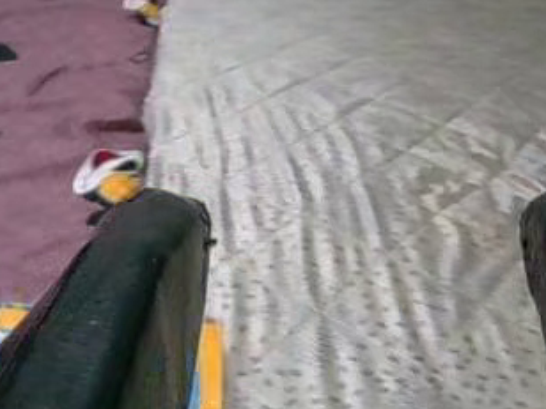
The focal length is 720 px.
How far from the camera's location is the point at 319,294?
1.919 ft

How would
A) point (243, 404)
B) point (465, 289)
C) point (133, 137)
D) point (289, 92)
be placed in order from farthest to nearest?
1. point (289, 92)
2. point (133, 137)
3. point (465, 289)
4. point (243, 404)

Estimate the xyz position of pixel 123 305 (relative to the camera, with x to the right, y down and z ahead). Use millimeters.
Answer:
(-14, 9, 69)

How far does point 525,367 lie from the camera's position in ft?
1.742

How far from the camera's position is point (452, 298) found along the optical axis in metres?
0.591

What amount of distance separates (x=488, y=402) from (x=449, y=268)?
0.148 meters

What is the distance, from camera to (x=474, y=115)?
885mm

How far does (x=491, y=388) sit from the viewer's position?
51.3 cm

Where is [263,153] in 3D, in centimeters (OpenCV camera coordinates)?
(-1.0, -5.5, 76.5)

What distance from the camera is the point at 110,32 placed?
954 millimetres

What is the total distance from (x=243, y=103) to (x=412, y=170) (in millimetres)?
225

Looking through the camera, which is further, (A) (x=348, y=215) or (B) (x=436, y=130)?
(B) (x=436, y=130)

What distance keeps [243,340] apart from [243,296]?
47mm

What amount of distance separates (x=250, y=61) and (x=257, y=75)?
0.154ft

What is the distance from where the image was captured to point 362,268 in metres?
0.616

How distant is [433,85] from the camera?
94.9 centimetres

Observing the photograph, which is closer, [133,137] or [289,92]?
[133,137]

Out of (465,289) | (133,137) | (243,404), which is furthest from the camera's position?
(133,137)

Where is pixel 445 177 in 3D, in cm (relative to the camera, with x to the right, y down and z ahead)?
(18.2, -2.8, 75.1)

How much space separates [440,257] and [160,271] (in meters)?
0.585

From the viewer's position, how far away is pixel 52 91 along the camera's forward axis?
80.3cm

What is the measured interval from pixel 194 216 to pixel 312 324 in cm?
47.7

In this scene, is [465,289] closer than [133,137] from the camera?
Yes
